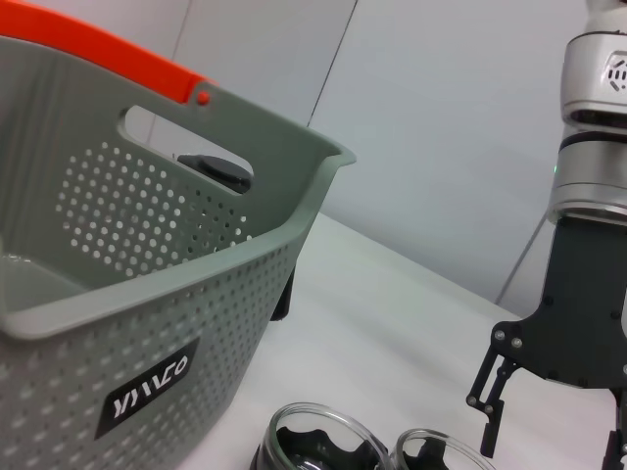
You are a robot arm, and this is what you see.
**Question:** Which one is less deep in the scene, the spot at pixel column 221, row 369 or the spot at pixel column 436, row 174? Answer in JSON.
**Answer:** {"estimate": "spot at pixel column 221, row 369"}

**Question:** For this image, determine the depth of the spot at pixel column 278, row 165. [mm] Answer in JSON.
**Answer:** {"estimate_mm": 393}

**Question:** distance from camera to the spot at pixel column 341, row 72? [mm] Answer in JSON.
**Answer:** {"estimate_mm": 901}

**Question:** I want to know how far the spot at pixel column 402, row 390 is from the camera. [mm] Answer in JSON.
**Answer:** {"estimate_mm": 520}

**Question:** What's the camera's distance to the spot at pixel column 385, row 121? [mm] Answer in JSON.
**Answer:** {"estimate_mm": 895}

